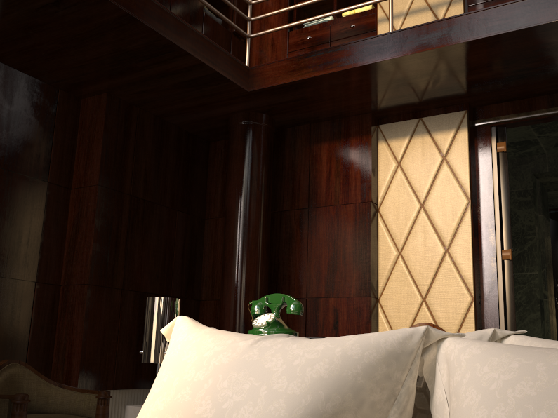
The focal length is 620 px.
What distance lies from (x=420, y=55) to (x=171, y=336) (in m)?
2.61

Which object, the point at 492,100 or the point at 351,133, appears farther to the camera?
the point at 351,133

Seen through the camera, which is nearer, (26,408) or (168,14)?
(26,408)

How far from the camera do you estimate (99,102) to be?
397 cm

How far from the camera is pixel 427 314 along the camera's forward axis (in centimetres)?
374

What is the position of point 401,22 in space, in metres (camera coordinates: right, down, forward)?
(0.84, -1.27, 4.27)

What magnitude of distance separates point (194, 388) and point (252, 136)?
10.9 feet

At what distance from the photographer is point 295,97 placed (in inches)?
155

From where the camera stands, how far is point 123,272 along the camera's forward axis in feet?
12.9

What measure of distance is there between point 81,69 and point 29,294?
1340 millimetres

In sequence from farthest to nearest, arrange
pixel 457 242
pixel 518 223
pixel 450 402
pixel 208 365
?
1. pixel 518 223
2. pixel 457 242
3. pixel 208 365
4. pixel 450 402

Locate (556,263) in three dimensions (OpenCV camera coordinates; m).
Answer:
(2.33, 0.46, 5.20)

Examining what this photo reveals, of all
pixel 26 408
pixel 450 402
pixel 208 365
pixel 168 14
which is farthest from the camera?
pixel 168 14

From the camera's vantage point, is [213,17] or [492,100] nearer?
[492,100]

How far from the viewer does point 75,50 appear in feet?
11.2

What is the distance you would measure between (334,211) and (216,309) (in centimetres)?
113

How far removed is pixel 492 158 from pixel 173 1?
238 cm

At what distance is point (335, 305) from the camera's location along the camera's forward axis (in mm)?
3967

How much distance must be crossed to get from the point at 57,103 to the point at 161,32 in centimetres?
107

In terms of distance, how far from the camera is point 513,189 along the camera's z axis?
17.1 ft

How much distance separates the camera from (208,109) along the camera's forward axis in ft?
13.7

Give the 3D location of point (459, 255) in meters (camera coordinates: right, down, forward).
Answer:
(1.08, 0.28, 3.72)

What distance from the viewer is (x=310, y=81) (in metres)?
3.69
